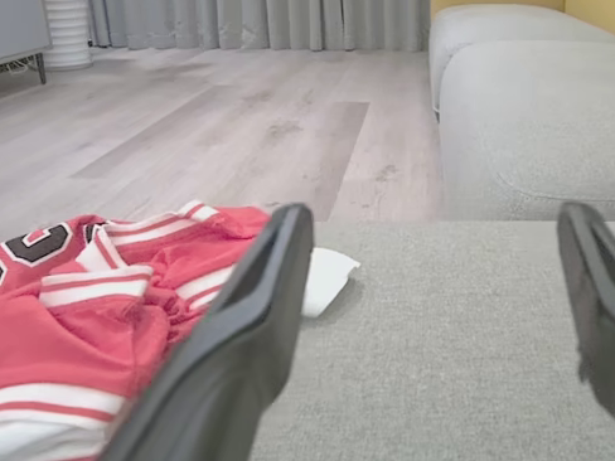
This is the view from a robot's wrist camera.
Operator: What is the depth value of the floor at 4,126?
Robot: 2.332 m
Operator: What's the camera's distance to pixel 589,176?
Robot: 0.635 m
Operator: how far away is pixel 377,398 from the camera in this shot
Robot: 0.295 m
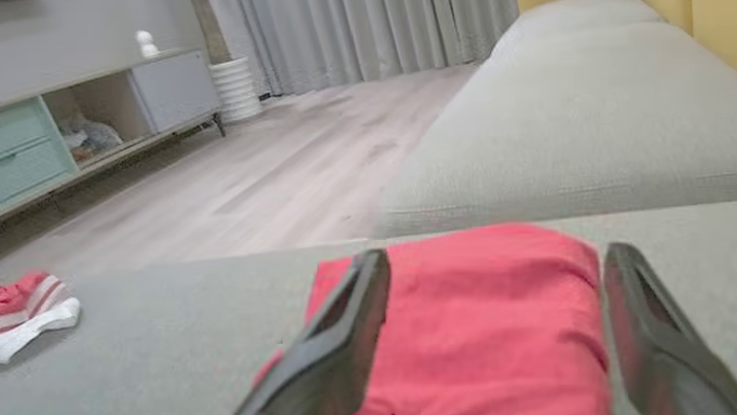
Operator: What is the depth value of pixel 432,192?
Robot: 0.649 m
Operator: What's the camera's distance to the folded garment at 491,363?
Robot: 0.213 m
Operator: how far away is pixel 2,184 from the camera in this shot
Robot: 2.219 m
